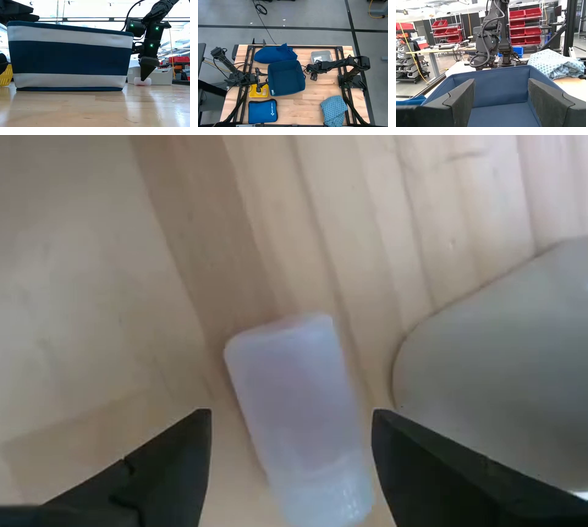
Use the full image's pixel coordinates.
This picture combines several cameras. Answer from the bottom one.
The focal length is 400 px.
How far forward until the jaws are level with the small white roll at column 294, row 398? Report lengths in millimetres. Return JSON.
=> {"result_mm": 10}
